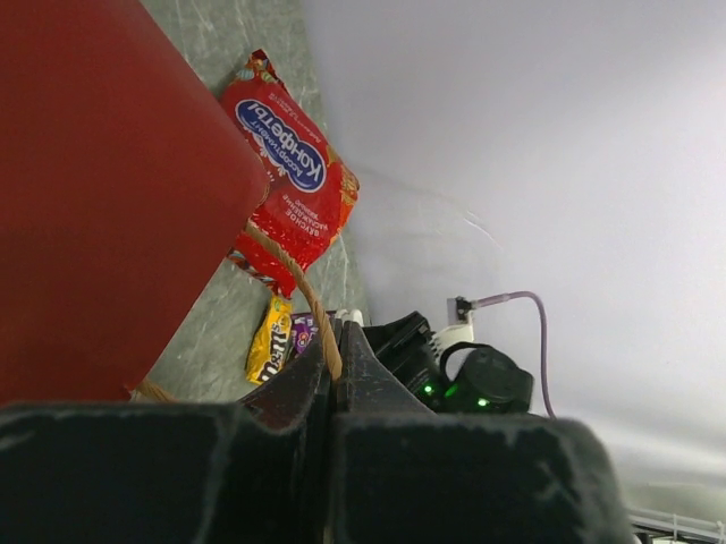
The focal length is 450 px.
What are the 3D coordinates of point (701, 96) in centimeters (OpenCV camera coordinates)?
(40.8, -21.4, 52.7)

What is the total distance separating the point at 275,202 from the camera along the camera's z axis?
46.7 cm

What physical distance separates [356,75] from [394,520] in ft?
2.391

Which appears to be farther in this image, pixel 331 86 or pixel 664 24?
pixel 331 86

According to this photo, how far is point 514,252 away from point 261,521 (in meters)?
0.711

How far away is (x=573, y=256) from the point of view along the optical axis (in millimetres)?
675

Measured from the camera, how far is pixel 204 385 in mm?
467

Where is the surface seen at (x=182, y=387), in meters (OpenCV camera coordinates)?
(-0.179, 0.112, 0.441)

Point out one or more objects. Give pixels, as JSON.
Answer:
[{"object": "red wall", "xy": [102, 193]}]

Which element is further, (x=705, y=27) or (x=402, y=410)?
(x=705, y=27)

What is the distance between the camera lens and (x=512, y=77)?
60.2cm

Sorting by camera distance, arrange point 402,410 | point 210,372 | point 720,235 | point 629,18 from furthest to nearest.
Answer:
point 720,235 → point 629,18 → point 210,372 → point 402,410

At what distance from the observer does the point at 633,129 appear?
571mm

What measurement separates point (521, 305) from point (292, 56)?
1.736 ft

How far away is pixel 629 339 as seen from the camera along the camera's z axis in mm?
702

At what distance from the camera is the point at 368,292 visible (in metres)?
0.866

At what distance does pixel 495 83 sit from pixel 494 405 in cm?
44.4

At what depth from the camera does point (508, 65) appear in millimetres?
597
